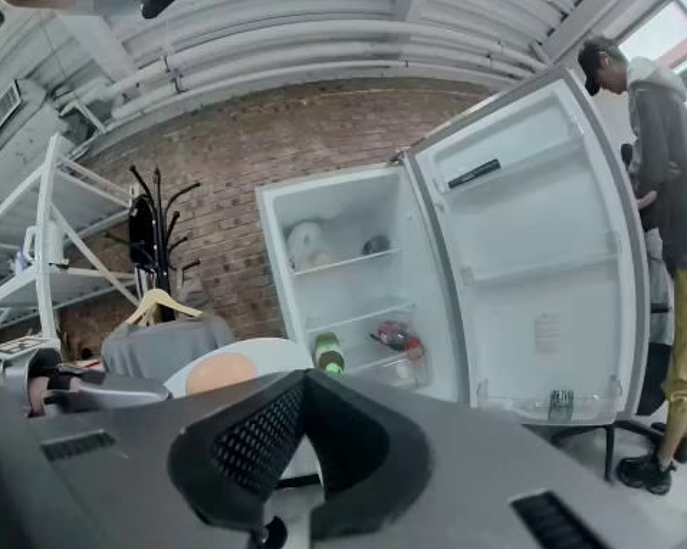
1. i need the depth for the point at (x=127, y=265)
[A] 4.357m
[B] 2.549m
[C] 1.492m
[D] 0.873m
[D] 0.873m
2. The point at (x=216, y=312) and the point at (x=150, y=302): which is further from the camera?
[A] the point at (x=216, y=312)
[B] the point at (x=150, y=302)
[A] the point at (x=216, y=312)
3. How much more depth does the point at (x=222, y=240) have than the point at (x=196, y=341)?
[A] 0.452m
[B] 0.288m
[A] 0.452m
4. From where this photo was taken, how far away is the point at (x=243, y=256)?
[A] 1.042m
[B] 0.239m
[C] 0.638m
[D] 0.391m
[A] 1.042m
5. Straight-line distance, the point at (x=150, y=302) to the point at (x=243, y=256)?
[A] 0.196m
[B] 0.329m
[C] 0.933m
[D] 0.554m
[D] 0.554m
6. Report the depth value at the point at (x=328, y=309).
[A] 2.168m
[B] 1.012m
[B] 1.012m
